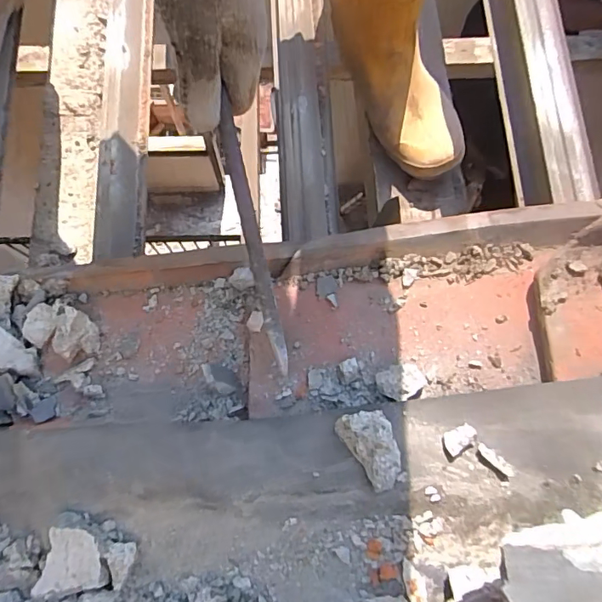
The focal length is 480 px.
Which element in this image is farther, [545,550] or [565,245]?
[565,245]

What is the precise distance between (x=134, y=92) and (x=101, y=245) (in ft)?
0.690

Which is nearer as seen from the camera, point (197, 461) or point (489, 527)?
point (489, 527)

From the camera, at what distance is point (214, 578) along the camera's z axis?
1.065ft

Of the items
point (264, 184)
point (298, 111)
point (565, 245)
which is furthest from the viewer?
point (264, 184)

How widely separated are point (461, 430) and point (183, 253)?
0.928 ft

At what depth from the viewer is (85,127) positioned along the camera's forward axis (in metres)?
0.775

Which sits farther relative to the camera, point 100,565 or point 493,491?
point 100,565

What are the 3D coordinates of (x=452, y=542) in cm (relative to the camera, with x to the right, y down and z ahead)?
(9.2, 14.7, 28.9)

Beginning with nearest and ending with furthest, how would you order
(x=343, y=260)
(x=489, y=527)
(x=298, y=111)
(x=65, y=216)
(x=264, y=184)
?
(x=489, y=527) → (x=343, y=260) → (x=298, y=111) → (x=65, y=216) → (x=264, y=184)

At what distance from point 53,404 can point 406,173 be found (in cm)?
45.5

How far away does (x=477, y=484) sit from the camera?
0.289m

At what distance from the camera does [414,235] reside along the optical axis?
0.364 metres

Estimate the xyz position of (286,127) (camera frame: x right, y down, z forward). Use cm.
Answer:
(-1.4, -17.4, 47.8)

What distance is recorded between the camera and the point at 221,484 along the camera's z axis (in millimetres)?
322

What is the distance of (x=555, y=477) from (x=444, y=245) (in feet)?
0.569

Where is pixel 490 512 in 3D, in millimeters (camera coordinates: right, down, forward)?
(113, 127, 285)

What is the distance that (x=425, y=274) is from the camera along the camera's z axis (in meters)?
0.364

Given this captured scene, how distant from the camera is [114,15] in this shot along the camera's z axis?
1.927 feet

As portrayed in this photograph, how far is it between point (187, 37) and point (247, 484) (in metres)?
0.283

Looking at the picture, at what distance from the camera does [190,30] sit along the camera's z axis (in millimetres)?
281

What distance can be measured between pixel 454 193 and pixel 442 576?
43.7cm

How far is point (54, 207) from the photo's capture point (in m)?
0.739
